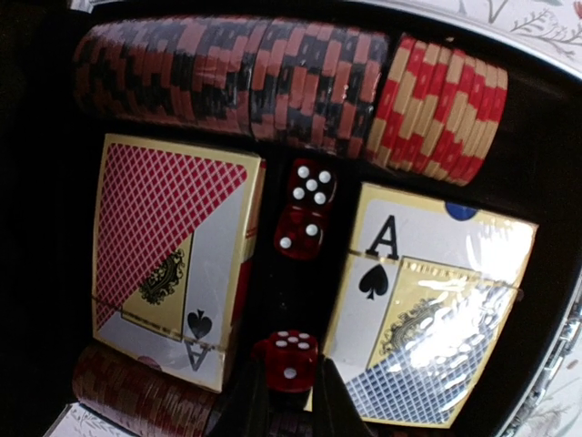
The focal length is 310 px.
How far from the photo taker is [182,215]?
100 mm

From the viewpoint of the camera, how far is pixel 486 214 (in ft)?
0.279

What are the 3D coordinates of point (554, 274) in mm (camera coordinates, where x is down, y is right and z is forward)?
(20, 89, 76)

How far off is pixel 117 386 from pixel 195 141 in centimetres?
10.8

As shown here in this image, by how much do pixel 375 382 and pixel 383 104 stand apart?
95 mm

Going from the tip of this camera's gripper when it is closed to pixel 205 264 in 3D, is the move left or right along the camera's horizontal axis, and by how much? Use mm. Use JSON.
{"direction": "left", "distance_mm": 29}

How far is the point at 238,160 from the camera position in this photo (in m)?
0.095

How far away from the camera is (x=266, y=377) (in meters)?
0.080

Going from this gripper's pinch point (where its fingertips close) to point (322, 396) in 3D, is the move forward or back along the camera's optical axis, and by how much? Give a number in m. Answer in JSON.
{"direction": "back", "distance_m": 0.024}

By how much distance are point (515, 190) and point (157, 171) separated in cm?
12.3

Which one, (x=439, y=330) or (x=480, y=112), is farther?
(x=439, y=330)

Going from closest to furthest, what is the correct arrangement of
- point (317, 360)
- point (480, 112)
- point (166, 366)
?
point (480, 112)
point (317, 360)
point (166, 366)

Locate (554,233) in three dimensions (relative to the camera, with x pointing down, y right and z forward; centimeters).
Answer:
(0.6, 8.9, 7.7)

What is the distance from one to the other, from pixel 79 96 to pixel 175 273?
7.2 centimetres

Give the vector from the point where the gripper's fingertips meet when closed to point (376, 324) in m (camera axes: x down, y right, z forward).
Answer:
(-0.015, 0.029, 0.002)

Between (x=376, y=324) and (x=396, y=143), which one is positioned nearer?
(x=396, y=143)

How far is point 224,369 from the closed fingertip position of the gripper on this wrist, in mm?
28

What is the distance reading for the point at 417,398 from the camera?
0.099m

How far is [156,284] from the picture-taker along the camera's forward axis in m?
0.105

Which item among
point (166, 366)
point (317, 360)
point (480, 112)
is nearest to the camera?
point (480, 112)

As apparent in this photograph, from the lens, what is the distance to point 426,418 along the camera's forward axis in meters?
0.099

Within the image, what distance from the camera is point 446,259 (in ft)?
0.291

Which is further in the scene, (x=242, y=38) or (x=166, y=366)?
(x=166, y=366)

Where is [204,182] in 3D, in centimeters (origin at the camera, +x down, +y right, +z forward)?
(-1.0, -2.7, 9.8)

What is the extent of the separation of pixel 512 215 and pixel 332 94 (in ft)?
0.239

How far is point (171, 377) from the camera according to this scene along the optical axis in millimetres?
112
